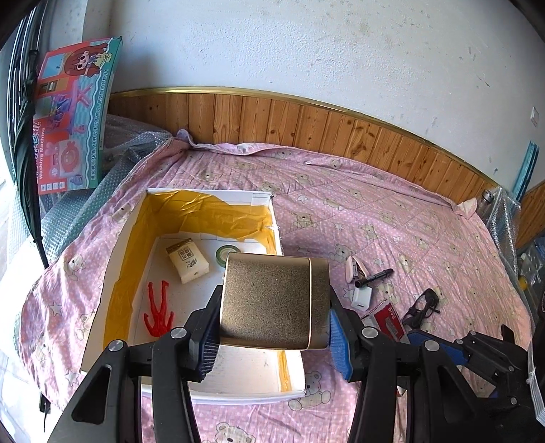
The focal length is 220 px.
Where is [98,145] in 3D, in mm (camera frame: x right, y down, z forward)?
(-500, -227, 459)

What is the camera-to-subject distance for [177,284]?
0.343 metres

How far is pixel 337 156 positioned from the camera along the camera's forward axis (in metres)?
0.728

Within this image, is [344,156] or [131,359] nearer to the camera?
[131,359]

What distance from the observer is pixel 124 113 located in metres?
0.634

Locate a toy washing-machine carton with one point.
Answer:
[73, 116]

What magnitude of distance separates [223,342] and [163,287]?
28.8 centimetres

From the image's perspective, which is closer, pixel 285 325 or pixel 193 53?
pixel 285 325

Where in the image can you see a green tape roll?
[224,252]

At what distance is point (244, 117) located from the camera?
2.186ft

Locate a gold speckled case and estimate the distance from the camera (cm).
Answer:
(274, 299), 9.5 cm

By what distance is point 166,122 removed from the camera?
0.673 m

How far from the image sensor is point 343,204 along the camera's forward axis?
60.7 cm

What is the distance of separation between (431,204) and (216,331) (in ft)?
3.154

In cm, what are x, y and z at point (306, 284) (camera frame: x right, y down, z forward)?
(1.6, 2.9, 10.0)

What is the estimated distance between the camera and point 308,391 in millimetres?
242

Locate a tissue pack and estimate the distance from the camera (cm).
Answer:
(188, 261), 35.6 cm

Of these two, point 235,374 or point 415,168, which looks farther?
point 415,168

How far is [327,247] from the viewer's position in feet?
1.541

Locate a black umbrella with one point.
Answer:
(23, 134)

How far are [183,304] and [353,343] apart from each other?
1.043ft

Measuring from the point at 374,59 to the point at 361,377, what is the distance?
771mm
